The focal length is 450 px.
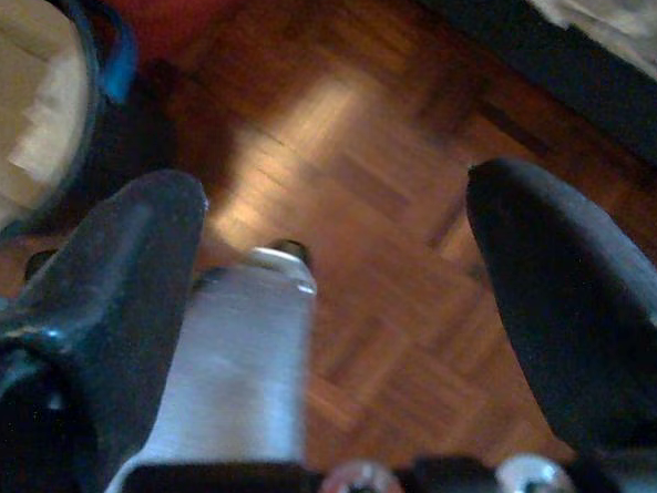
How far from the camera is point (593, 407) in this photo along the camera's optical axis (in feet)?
0.205

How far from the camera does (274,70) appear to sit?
616mm

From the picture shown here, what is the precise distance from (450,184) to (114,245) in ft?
1.982

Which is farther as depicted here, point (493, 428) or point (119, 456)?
point (493, 428)

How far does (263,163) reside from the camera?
0.632 metres

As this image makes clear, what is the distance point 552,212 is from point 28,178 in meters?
0.562

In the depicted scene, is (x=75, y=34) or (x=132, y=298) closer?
(x=132, y=298)

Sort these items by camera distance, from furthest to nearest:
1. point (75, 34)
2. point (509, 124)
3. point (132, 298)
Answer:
point (509, 124) > point (75, 34) > point (132, 298)

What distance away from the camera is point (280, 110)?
62.3 centimetres

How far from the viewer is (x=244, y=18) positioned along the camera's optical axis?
607 millimetres

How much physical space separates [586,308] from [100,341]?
66 mm

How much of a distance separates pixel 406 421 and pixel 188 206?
652 mm

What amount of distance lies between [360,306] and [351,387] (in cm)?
12.2

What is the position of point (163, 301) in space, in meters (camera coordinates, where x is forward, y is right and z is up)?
(0.074, -0.027, -0.009)

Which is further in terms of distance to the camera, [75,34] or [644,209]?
[644,209]

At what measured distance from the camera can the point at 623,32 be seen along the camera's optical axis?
42.9 cm

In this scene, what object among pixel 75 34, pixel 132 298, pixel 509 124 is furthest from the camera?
pixel 509 124

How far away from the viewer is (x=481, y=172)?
0.304 feet

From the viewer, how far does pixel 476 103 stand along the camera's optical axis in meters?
0.615

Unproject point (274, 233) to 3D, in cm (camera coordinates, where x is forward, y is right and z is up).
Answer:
(64.2, -7.9, 1.8)

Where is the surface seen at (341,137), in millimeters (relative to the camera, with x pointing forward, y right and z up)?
(625, 17, 152)

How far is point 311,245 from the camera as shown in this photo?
64.1 cm
